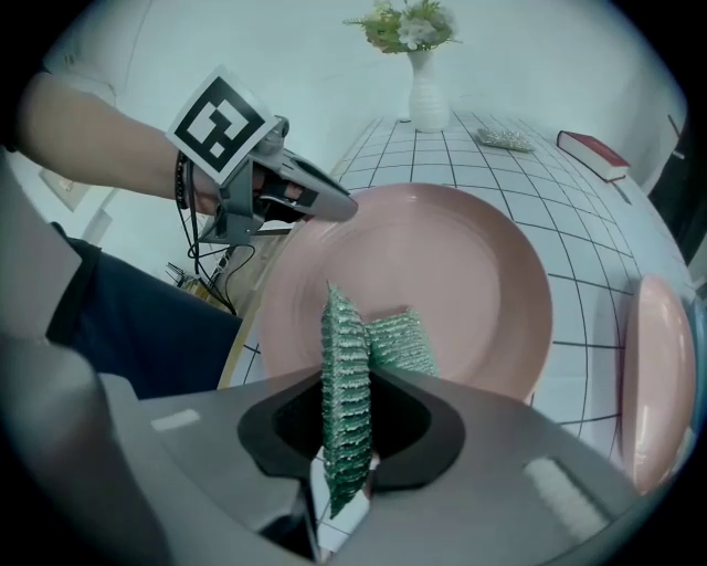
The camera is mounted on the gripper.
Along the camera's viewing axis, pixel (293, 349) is 0.130 m out.
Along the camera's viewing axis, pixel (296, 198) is 0.147 m out.
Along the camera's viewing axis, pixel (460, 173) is 0.205 m out.
